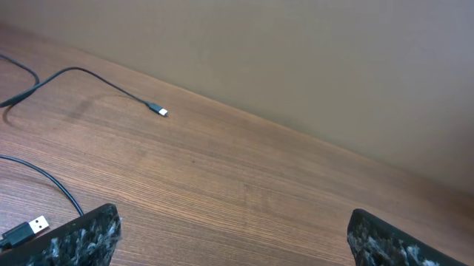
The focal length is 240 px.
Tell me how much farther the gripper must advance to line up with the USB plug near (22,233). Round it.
about 8 centimeters
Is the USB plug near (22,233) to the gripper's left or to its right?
left
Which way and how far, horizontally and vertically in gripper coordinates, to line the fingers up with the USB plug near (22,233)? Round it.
left 19 centimeters; down 10 centimeters
